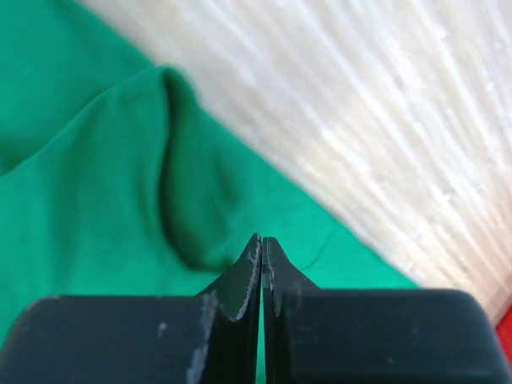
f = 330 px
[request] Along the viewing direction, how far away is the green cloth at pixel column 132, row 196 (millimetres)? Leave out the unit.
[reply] 144
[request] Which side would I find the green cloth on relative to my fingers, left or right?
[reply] left
